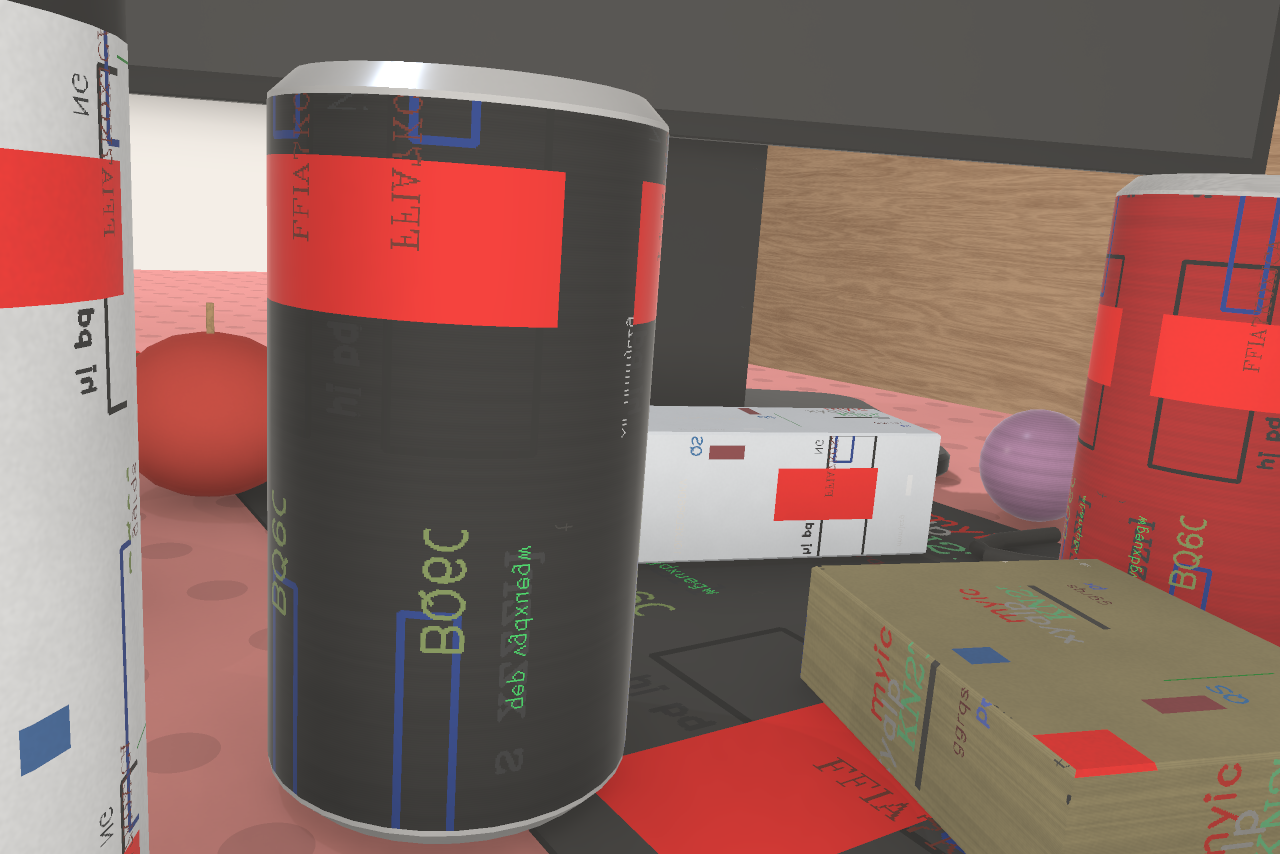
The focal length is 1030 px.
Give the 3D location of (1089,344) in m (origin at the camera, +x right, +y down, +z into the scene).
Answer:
(1.415, -0.260, 3.237)

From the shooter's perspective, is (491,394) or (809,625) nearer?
(491,394)

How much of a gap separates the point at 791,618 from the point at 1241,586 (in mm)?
107

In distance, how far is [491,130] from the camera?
14.3 centimetres

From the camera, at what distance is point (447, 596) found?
0.512 feet

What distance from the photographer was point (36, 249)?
3.63 inches

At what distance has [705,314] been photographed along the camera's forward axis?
51.7 cm

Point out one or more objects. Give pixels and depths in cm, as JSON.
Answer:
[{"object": "can", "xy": [455, 439], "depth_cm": 15.1}, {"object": "monitor", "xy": [788, 93], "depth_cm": 48.9}]

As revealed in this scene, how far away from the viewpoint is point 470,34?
47.0cm

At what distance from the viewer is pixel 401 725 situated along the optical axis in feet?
0.53

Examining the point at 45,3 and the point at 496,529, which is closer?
the point at 45,3

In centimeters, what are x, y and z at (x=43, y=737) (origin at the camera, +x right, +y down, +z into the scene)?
(-5.8, 3.0, 10.0)

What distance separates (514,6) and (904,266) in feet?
12.24

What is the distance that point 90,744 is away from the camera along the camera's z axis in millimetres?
106

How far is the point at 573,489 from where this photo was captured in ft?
0.53

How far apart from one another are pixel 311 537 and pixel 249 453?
19.0 centimetres

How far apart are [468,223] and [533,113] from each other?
18 mm

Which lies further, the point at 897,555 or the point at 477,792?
the point at 897,555
